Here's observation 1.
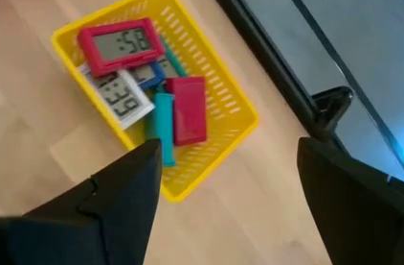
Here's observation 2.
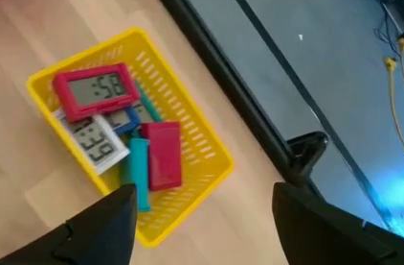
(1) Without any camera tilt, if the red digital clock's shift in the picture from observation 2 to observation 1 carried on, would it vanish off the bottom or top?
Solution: Top.
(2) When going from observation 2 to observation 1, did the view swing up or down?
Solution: Down.
